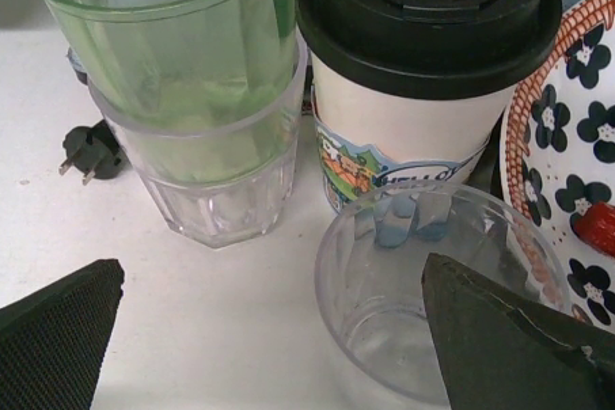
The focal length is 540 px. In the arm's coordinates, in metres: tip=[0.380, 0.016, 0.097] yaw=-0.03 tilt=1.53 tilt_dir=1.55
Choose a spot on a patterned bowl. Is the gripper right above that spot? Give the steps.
Patterned bowl: at (603, 126)
Going straight down, the gripper lands at: (272, 380)
Gap right in the image ≈ 0.145 m
Gap up in the image ≈ 0.089 m
Image right, in the arm's axes = (cos(yaw), sin(yaw)) = (cos(-0.03), sin(-0.03)) = (1.000, -0.030)
Image up, in the arm's axes = (-sin(yaw), cos(yaw)) = (0.030, 1.000)
Move = gap right · image right + gap up · image up = 0.145 · (1.000, -0.030) + 0.089 · (0.030, 1.000) = (0.148, 0.085) m
New position = tip + move = (0.380, 0.016) + (0.148, 0.085) = (0.528, 0.101) m
Length of the move = √(0.148² + 0.085²) = 0.171 m
Lined up (within 0.02 m)? 0.171 ≥ 0.02, so no
